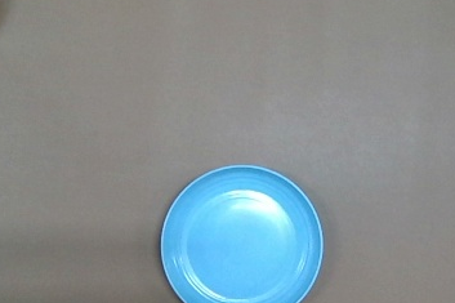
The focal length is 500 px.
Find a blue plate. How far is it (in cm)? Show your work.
Position in the image: (240, 232)
Edges: (161, 245), (322, 245)
Span in pixels = 322 - 161 = 161 px
Real span: about 19.6 cm
Distance from the camera = focal length * real span / span in pixels = 500 * 19.6 / 161 = 60.9 cm
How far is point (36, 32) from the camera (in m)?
0.60
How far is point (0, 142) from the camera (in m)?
0.61
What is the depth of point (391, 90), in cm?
62.5
